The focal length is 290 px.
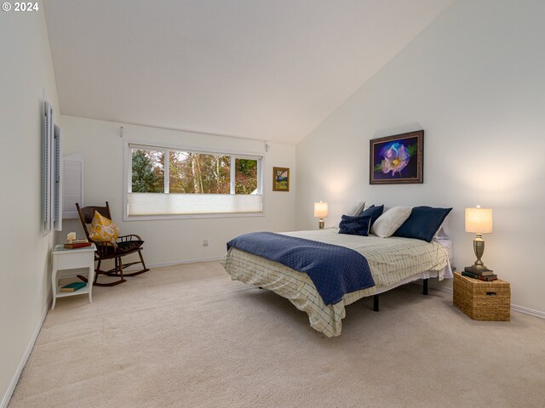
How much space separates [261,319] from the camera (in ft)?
8.52

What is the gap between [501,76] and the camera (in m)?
3.02

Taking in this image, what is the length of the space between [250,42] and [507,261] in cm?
366

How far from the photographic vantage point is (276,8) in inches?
119

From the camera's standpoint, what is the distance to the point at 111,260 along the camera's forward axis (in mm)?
4250

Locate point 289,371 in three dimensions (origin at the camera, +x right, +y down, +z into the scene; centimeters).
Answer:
(11, 105, 182)

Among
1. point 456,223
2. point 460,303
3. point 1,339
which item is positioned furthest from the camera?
point 456,223

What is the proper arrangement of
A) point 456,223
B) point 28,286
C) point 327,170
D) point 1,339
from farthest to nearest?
point 327,170 → point 456,223 → point 28,286 → point 1,339

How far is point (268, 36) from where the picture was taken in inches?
130

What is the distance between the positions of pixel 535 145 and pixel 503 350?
1955 mm

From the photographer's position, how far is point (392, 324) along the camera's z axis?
8.25 ft

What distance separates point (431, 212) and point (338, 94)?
92.5 inches

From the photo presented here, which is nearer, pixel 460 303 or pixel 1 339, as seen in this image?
pixel 1 339

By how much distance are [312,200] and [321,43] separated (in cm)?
272

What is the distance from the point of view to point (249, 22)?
3.12 m

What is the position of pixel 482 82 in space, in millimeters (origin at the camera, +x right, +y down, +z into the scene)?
(2284, -1330, 3162)

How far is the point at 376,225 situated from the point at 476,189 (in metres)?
1.13

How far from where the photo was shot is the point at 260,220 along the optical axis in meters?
5.49

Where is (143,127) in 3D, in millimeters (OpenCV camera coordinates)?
(-1958, -1170, 4410)

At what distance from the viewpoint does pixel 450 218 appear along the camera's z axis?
11.5ft

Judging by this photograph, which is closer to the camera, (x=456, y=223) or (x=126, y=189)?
(x=456, y=223)

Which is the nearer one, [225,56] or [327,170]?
[225,56]

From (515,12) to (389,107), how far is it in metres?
1.54
